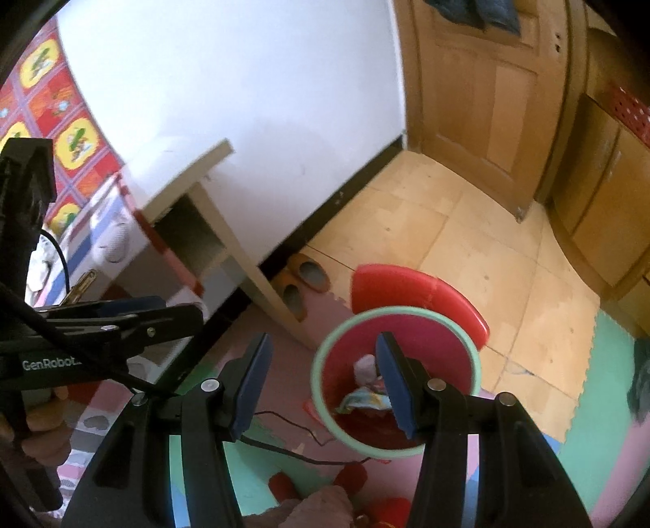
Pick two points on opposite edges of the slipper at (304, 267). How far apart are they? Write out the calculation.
True size ≈ 21.2 cm
Edge pixels: (290, 256), (330, 288)
Size in pixels = √((330 - 290)² + (288 - 256)²) = 51 px
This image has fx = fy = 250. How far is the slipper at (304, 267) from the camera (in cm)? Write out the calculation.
Depth = focal length × true size / size in pixels = 250 × 21.2 / 51 = 103.9 cm
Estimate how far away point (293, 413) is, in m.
0.745
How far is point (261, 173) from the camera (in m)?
0.783
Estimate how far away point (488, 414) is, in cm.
6.0
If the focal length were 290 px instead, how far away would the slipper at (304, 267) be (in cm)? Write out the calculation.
Depth = focal length × true size / size in pixels = 290 × 21.2 / 51 = 120.5 cm
